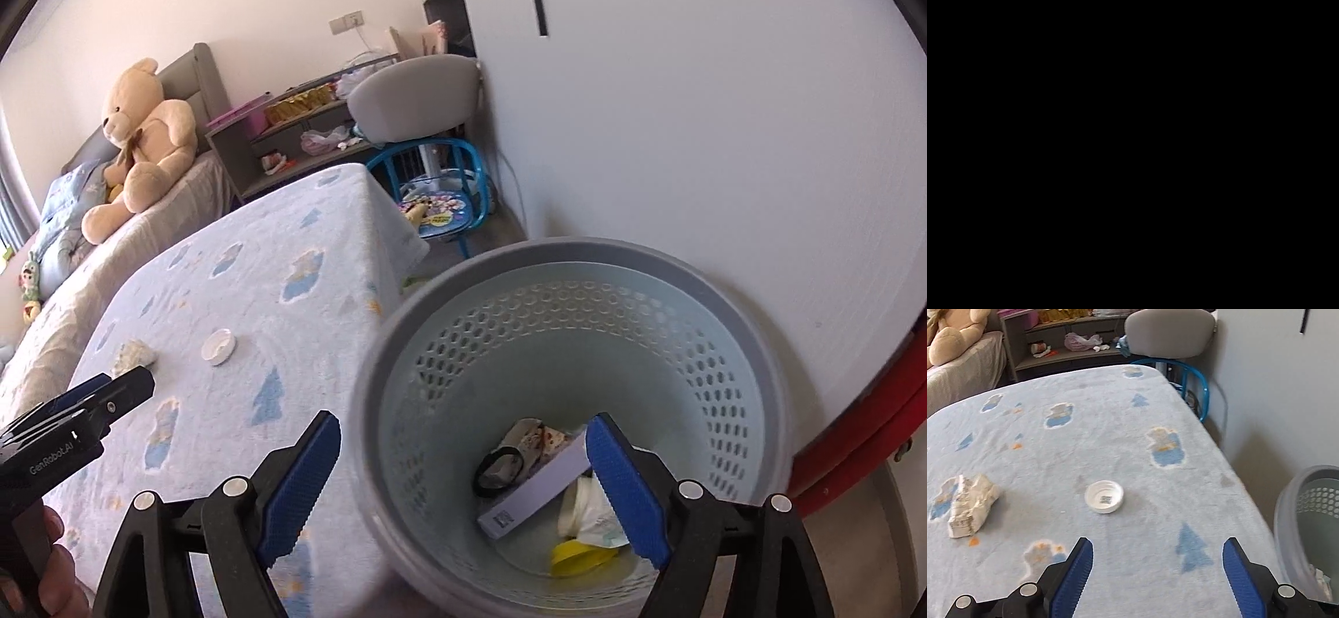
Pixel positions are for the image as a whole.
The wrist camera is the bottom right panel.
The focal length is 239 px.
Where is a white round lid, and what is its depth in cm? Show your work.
Location: (1104, 497)
Edges: (1084, 497), (1123, 497)
Apparent size = 1123 − 1084 = 39 px
Real size ≈ 4.5 cm
Depth = focal length × real size / apparent size = 239 × 4.5 / 39 = 27.6 cm
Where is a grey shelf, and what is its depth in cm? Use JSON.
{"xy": [1070, 335], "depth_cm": 108.4}
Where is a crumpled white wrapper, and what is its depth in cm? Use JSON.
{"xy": [970, 505], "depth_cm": 21.0}
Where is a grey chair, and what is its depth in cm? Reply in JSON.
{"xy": [1168, 329], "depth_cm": 74.2}
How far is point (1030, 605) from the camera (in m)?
0.07
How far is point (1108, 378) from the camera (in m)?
0.49
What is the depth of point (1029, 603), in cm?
6.5
